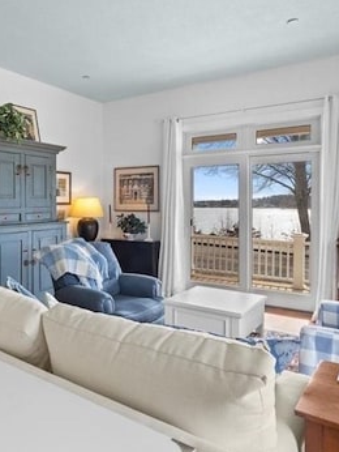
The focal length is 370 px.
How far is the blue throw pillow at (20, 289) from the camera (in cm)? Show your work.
Opposite edges: (5, 279), (40, 300)
Real size: about 23.5 cm
Size in the image = sqrt((40 - 5)^2 + (300 - 279)^2) = 41 px
Distance = focal length * real size / size in the image = 370 * 23.5 / 41 = 212.1 cm
